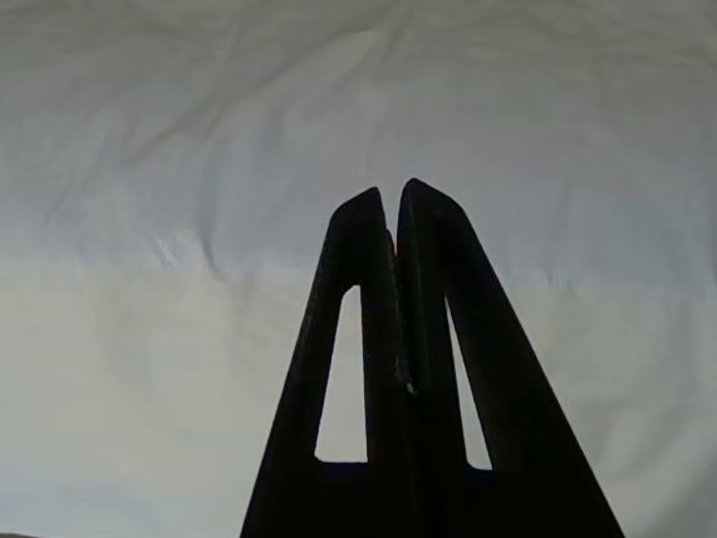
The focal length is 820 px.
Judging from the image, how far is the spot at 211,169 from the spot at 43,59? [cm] Roughly 13.3 centimetres in a straight line.
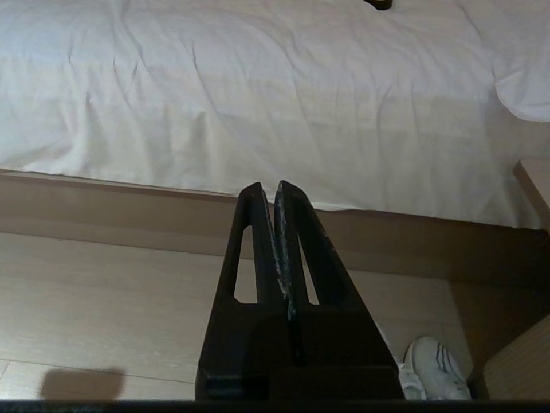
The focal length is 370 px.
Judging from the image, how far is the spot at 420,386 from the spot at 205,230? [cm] Roughly 56.0 centimetres in a straight line.
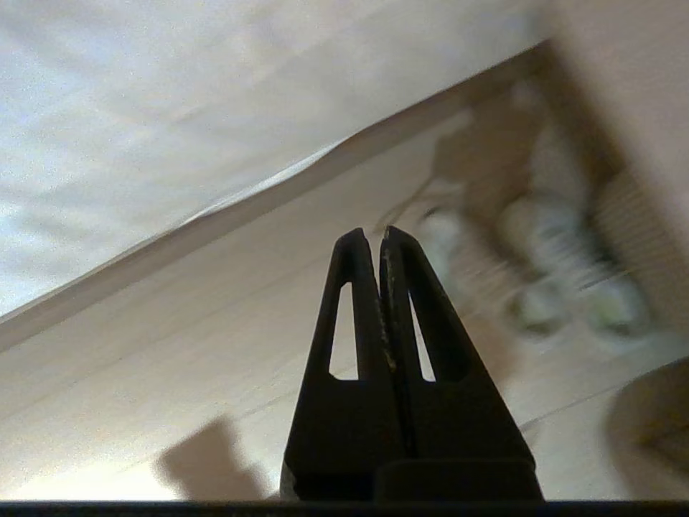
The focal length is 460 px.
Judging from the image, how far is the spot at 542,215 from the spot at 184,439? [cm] Roughly 73.6 centimetres in a straight line.
